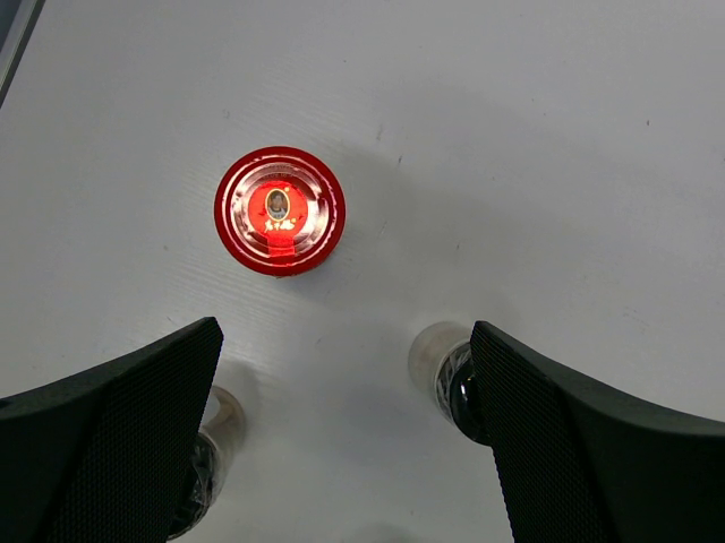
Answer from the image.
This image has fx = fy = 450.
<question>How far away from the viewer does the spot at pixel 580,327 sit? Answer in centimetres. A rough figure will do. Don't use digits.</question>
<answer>Thirty-eight centimetres</answer>
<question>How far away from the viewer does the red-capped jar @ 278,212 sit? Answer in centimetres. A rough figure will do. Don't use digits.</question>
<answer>Twenty-two centimetres</answer>
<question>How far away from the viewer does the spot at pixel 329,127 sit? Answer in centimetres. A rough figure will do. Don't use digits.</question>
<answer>Thirty-six centimetres</answer>
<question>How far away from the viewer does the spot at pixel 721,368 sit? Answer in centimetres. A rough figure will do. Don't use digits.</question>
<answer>Thirty-nine centimetres</answer>
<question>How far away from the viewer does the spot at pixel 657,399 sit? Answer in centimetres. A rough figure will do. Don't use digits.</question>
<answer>Thirty-nine centimetres</answer>
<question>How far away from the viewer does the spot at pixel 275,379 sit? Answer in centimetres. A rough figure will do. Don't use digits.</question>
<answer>Thirty-five centimetres</answer>
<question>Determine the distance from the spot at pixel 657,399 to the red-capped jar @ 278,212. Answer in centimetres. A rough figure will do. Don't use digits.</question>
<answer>Thirty-seven centimetres</answer>
